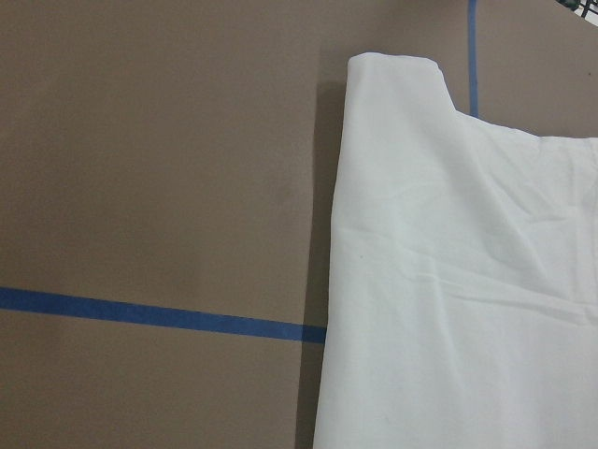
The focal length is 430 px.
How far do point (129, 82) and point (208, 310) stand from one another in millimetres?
138

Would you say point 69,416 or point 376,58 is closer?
point 69,416

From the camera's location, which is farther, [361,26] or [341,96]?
[361,26]

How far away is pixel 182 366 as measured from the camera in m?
0.229

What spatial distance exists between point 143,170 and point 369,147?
5.75 inches

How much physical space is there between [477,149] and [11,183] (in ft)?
1.066

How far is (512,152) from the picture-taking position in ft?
1.240

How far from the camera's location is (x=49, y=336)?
206 millimetres

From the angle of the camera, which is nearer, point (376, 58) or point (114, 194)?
point (114, 194)

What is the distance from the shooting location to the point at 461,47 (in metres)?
0.391

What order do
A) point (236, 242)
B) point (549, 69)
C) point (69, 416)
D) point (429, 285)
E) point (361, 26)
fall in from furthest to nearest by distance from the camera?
1. point (549, 69)
2. point (361, 26)
3. point (429, 285)
4. point (236, 242)
5. point (69, 416)

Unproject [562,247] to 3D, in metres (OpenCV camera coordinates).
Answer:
(0.233, 0.018, 0.384)

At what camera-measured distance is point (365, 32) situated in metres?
0.342

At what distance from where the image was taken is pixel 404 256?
29.1 centimetres

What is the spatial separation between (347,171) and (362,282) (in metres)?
0.073

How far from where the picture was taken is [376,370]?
26.1cm

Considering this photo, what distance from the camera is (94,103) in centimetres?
24.0

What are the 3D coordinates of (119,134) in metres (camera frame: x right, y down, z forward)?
(-0.100, -0.052, 0.242)

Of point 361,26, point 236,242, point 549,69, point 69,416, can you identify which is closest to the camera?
point 69,416

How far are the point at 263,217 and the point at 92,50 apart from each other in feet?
0.444

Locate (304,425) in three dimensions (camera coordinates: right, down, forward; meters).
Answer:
(0.003, 0.114, 0.251)

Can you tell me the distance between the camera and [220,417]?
232mm

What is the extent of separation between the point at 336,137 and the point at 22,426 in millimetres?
242
